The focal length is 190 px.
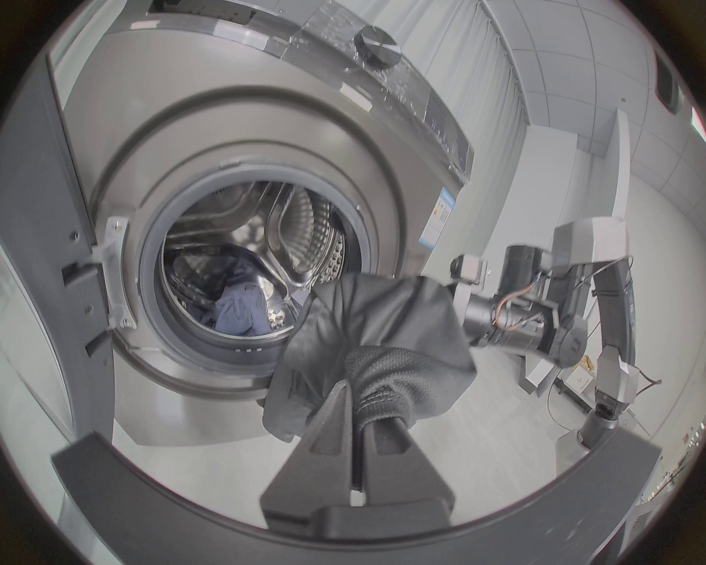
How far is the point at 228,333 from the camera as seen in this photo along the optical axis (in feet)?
1.053

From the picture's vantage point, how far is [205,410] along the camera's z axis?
253mm

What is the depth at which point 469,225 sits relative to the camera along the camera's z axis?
147.2cm

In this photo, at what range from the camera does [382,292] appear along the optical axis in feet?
0.550

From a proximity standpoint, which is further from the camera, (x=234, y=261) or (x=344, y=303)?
(x=234, y=261)

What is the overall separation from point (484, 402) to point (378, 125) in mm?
1366

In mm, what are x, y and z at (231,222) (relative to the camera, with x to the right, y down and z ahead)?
(-289, -138, 395)

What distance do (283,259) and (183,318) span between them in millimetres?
326

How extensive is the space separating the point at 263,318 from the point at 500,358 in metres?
2.207

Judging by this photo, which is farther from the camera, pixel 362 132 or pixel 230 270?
pixel 230 270

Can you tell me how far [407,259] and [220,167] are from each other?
1.051 feet

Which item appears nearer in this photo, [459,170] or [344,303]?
[344,303]

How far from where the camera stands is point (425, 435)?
587 mm

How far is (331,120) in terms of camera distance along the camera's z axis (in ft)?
0.559

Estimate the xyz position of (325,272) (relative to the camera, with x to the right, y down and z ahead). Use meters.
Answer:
(-0.085, -0.028, 0.592)

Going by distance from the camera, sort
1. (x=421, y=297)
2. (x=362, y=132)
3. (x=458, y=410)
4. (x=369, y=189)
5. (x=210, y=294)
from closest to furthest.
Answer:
(x=421, y=297) → (x=362, y=132) → (x=369, y=189) → (x=210, y=294) → (x=458, y=410)

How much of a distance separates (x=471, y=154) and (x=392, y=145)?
0.764 feet

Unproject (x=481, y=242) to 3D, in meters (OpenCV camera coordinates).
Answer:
(1.395, -0.412, 1.802)

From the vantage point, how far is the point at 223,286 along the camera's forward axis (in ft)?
1.653

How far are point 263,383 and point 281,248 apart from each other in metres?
0.345

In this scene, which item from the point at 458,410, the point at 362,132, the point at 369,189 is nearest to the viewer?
the point at 362,132

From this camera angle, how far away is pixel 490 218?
168.5 centimetres

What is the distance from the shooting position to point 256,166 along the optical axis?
0.156 m
